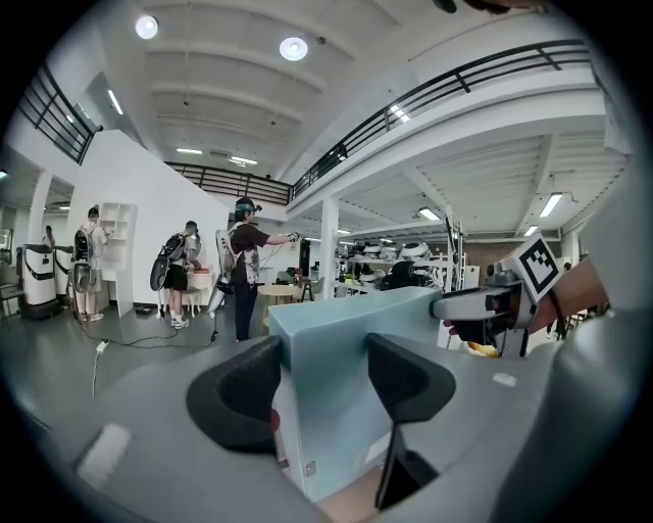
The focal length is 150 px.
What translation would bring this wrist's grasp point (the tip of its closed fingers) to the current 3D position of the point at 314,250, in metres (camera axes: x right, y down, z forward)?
(-0.470, -0.468, 6.892)

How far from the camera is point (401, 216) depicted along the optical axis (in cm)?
388.5

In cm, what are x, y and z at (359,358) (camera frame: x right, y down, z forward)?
(2.2, 6.3, 8.8)

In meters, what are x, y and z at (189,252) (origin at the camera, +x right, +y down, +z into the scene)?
(-1.905, -0.098, 1.754)

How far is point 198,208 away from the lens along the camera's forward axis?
84.21 inches

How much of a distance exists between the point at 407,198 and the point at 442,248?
3.59 meters

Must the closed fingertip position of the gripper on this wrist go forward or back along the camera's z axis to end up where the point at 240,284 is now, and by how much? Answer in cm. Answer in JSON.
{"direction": "forward", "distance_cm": 125.6}

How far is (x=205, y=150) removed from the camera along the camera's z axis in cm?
422.4

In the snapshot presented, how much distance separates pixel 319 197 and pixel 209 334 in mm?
2872

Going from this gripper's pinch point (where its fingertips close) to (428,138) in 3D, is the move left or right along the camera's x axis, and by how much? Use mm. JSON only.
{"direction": "right", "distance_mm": 1064}

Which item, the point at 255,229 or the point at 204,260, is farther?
the point at 204,260

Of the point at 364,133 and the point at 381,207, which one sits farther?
the point at 381,207

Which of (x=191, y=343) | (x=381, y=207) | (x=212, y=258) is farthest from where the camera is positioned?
(x=381, y=207)

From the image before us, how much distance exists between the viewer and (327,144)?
4581 millimetres

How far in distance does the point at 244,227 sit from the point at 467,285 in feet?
21.28

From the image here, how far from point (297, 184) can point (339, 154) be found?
6.178ft

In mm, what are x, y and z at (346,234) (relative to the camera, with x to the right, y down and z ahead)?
(332, -393, 2343)

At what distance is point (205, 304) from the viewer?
223.8 cm

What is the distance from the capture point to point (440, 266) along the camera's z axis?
123.0 cm

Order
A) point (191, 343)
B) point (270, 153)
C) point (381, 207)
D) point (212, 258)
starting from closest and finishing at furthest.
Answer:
point (191, 343) → point (212, 258) → point (381, 207) → point (270, 153)

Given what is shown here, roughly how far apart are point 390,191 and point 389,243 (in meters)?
1.42

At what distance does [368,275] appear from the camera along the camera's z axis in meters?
2.17

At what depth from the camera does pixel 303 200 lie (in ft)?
11.30

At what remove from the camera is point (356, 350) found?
0.287 feet

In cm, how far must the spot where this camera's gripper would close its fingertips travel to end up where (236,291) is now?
155.5

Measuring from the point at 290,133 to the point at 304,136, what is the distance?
3.029 ft

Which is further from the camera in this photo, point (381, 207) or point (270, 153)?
point (270, 153)
